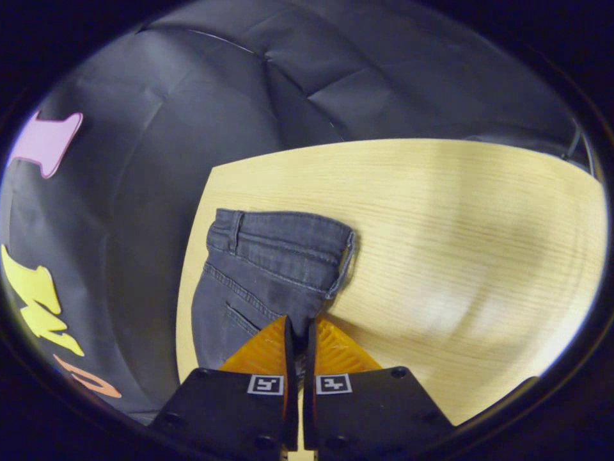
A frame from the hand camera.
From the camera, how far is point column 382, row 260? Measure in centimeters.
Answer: 11.7 centimeters.
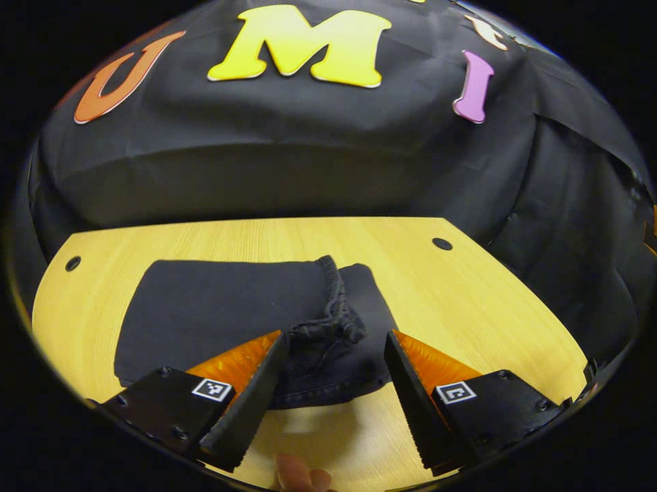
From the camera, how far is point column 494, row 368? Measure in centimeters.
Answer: 18.0 centimeters.
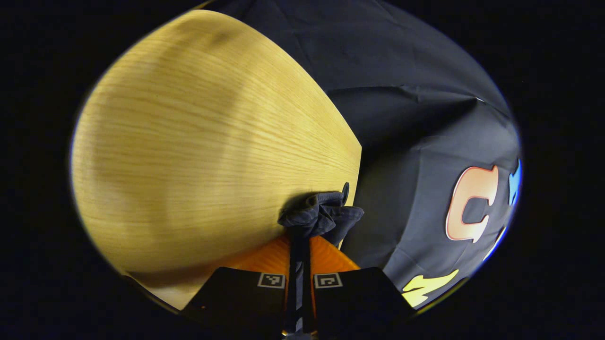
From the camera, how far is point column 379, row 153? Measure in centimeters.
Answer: 41.4 centimeters.
